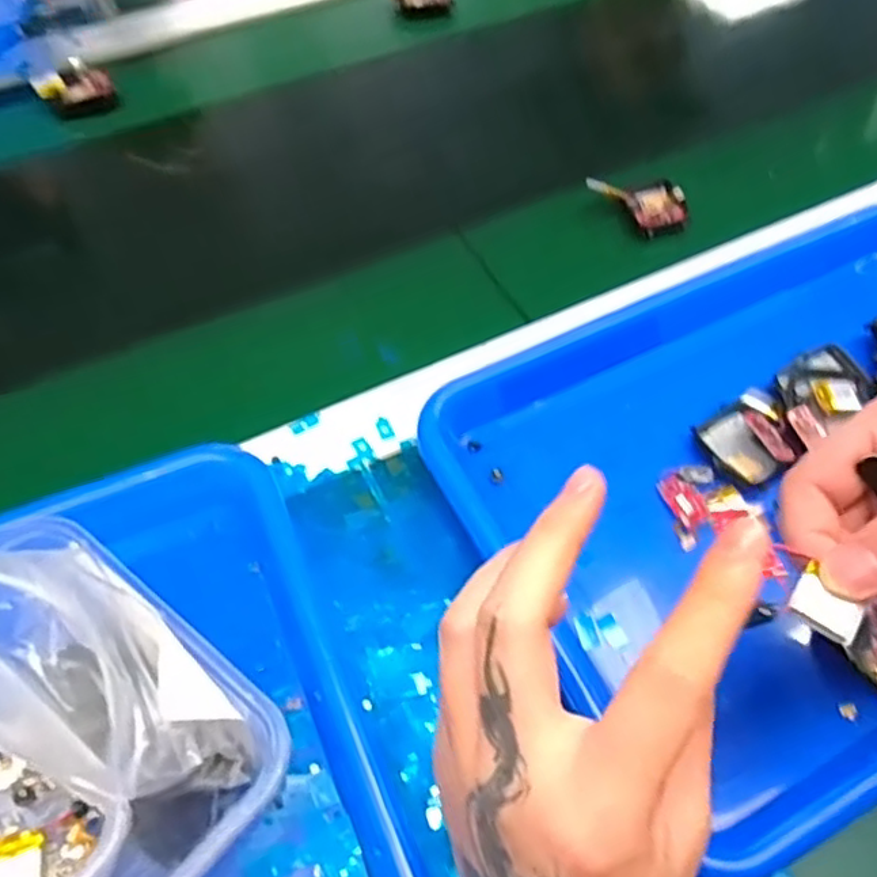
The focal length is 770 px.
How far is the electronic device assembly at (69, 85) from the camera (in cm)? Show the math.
Edges: (46, 105), (109, 75)
Actual size ≈ 5.1 cm
Size in the image = √((109 − 46)² + (105 − 75)²) = 70 px
Depth = focal length × actual size ÷ size in the image = 770 × 5.1 ÷ 70 = 56.1 cm
